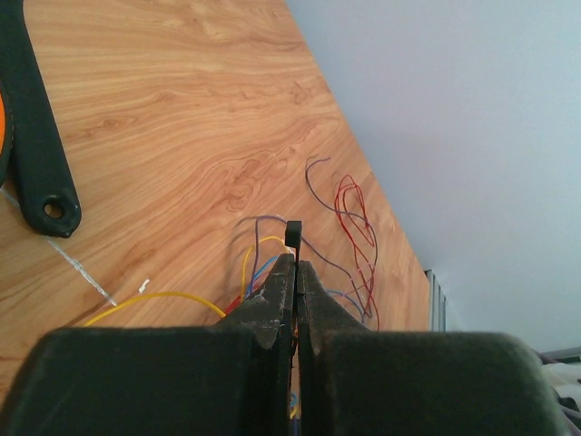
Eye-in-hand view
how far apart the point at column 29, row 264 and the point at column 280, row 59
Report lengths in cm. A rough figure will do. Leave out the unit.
42
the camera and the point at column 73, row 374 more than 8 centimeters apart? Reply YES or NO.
NO
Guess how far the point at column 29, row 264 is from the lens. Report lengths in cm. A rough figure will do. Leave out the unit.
15
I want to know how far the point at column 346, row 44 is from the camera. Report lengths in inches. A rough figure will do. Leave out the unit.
26
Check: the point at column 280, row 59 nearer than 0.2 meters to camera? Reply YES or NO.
NO
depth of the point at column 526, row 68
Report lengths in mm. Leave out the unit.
577
